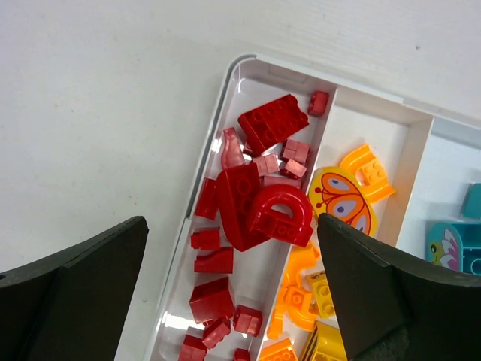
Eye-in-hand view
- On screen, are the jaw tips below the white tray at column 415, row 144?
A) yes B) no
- A) yes
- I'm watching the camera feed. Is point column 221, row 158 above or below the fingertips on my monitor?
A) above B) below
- A) above
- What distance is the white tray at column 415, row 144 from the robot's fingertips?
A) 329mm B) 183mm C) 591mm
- B) 183mm
